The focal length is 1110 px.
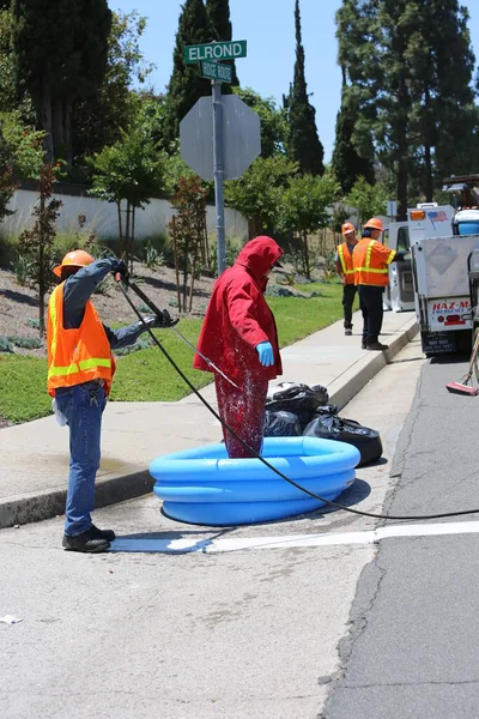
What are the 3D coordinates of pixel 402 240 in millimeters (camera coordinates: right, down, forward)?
(3131, -2282, 21219)

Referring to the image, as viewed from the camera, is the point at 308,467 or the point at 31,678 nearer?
the point at 31,678

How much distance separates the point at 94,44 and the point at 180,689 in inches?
1104

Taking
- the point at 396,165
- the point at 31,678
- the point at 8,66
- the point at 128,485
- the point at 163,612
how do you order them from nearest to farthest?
the point at 31,678
the point at 163,612
the point at 128,485
the point at 8,66
the point at 396,165

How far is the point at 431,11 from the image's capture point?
57.3m

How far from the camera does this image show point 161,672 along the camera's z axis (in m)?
4.60

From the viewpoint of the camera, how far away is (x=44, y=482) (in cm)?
793

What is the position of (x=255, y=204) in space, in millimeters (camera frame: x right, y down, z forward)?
(431, -4134, 29531)

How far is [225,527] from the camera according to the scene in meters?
7.31

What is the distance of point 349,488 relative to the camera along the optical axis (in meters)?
8.03

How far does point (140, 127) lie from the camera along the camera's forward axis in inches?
1216

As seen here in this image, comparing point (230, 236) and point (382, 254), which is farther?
point (230, 236)

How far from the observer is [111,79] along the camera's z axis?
37.3 m

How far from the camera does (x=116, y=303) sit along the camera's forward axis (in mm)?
19109

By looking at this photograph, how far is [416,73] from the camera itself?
186 feet

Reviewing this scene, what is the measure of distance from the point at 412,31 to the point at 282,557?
54954mm

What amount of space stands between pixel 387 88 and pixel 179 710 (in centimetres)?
5698

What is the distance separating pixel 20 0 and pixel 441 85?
107ft

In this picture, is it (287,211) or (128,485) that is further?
(287,211)

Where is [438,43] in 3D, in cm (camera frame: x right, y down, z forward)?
(1038, -1642, 5766)

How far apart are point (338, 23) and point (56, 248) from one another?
42.6 m

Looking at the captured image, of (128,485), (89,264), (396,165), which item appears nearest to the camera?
(89,264)

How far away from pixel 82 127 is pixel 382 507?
30.8m
